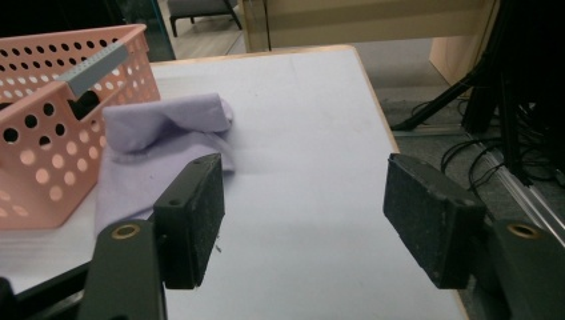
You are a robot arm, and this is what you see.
depth at pixel (248, 134) = 26.4 cm.
the basket depth from viewpoint = 18.8 cm.
